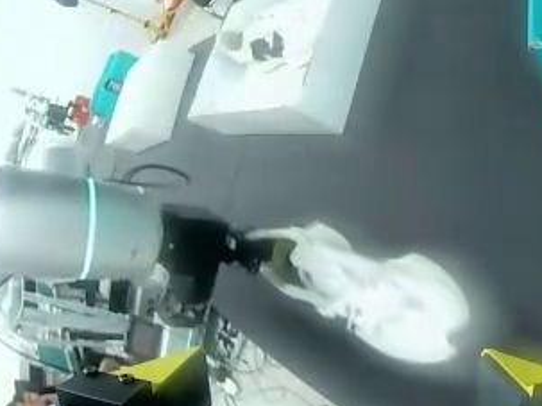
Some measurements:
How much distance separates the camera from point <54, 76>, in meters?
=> around 3.612 m
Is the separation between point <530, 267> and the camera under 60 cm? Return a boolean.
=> true
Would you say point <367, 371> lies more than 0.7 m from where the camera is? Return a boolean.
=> false
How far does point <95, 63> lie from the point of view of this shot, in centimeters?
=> around 385.3 cm
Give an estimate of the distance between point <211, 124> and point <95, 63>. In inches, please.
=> around 154.0 in
